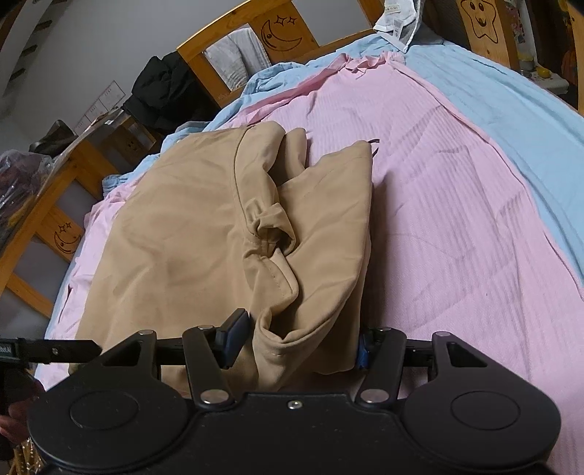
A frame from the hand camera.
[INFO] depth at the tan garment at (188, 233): 19.0 centimeters
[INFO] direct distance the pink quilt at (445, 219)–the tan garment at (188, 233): 17.7 centimeters
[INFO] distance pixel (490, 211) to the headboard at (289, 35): 62.3 centimeters
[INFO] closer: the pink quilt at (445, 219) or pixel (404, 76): the pink quilt at (445, 219)
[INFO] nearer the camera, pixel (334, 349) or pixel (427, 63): pixel (334, 349)
